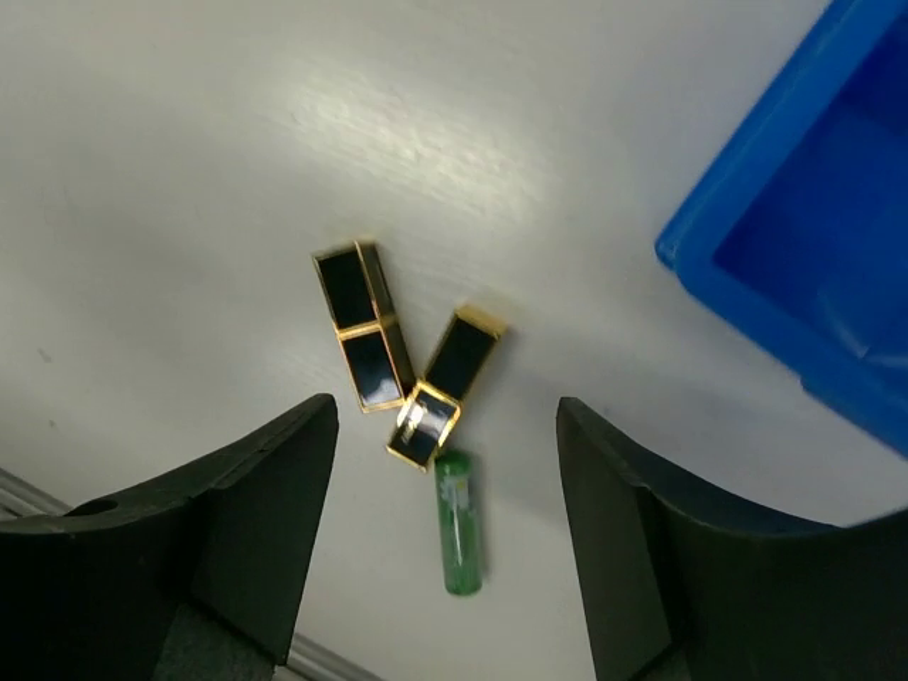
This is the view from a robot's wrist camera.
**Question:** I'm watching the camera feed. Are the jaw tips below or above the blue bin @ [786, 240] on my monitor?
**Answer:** below

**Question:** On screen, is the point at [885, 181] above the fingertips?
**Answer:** yes

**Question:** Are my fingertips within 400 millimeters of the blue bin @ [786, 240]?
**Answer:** yes

